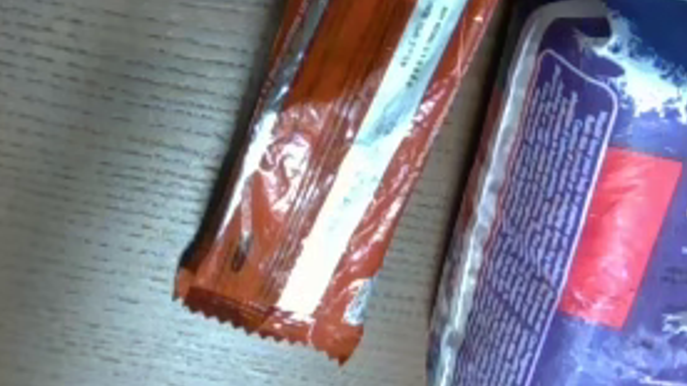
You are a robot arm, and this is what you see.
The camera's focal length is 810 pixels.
The point at (58,205) to the point at (235,237), how far, in inches? Roughly is fine. 2
Quick check: how far is the point at (90,193) from the point at (197,26), in inches? Roughly is fine. 2
Report the depth value at the point at (548,13). In inches, please. Roughly is fine. 6
Guess how far the point at (197,26) is from the lens. In inches, please. Roughly is fine. 7
What's the distance from my viewpoint to the point at (235,237), in inches? Roughly is fine. 8
Estimate the true distance between the point at (88,384) and the point at (548,13). In inches, please. Roughly is fine. 7
Along the viewing direction, how far away is the point at (58,205), in inches? Roughly is fine. 8
The point at (90,193) or the point at (406,95): which one is nearer the camera? point at (406,95)
